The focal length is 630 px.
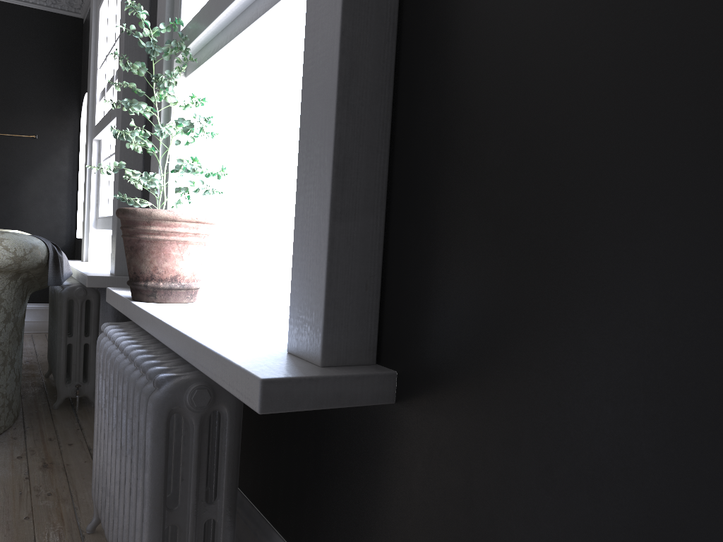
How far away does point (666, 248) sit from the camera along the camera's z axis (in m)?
0.77

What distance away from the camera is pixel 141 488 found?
1630 millimetres

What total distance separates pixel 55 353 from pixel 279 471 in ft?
9.82

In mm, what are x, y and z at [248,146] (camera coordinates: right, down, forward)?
(-526, -637, 2908)

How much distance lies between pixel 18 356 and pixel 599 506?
3691 millimetres

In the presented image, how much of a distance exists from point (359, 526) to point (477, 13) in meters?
1.09

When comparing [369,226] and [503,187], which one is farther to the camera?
[369,226]

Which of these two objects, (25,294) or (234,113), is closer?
(234,113)

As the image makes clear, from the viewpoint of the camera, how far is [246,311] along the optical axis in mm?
2222

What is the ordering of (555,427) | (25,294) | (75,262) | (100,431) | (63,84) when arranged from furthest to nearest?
(63,84), (75,262), (25,294), (100,431), (555,427)

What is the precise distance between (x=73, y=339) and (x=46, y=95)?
401cm

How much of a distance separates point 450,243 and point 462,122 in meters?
0.22

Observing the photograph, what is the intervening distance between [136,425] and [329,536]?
60 centimetres

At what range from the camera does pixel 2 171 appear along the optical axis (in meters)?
6.71

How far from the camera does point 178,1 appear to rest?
8.48ft

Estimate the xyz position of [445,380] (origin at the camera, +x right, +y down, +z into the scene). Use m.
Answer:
(0.15, 0.18, 1.15)

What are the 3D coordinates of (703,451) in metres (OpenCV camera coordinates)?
(0.40, 0.19, 0.73)

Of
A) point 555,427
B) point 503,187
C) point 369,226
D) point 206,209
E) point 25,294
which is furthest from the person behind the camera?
point 25,294

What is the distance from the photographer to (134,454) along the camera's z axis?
170 cm

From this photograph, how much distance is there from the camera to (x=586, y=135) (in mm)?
883

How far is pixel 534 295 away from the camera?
0.96 meters

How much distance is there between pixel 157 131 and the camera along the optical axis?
87.4 inches

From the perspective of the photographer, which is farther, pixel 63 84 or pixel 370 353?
pixel 63 84
